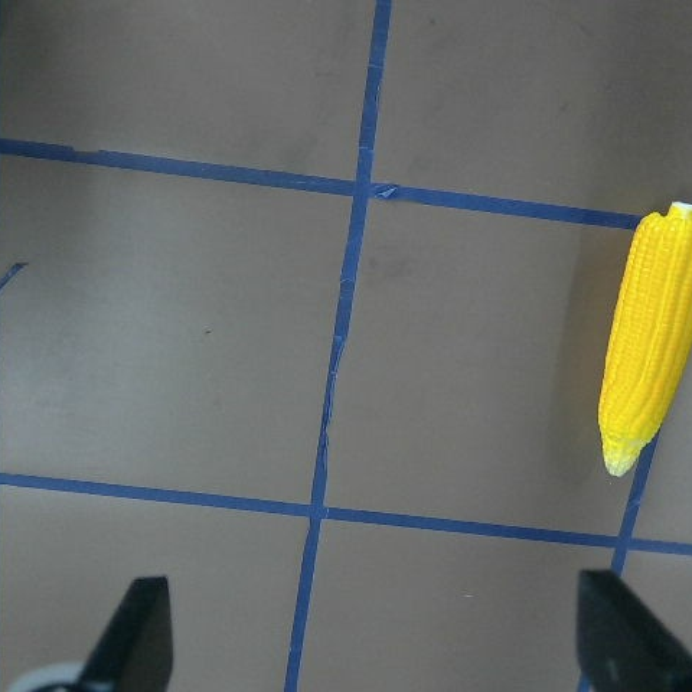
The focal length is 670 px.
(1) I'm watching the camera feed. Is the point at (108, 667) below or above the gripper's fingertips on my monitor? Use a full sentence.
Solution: The point at (108, 667) appears below the gripper's fingertips in the shot.
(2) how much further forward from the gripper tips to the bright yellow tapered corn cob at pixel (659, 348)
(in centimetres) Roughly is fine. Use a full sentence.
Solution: Moving straight along its axis, the tool tip reaches the level of the bright yellow tapered corn cob at pixel (659, 348) after 27 centimetres.
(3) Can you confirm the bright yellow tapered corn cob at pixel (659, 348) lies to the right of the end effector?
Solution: Yes
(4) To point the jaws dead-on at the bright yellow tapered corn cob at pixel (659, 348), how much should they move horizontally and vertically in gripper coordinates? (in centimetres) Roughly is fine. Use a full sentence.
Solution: It's 20 centimetres right and 3 centimetres up in the gripper's frame.
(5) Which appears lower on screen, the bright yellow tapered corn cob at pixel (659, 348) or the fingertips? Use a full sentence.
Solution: The fingertips are lower in the photo.
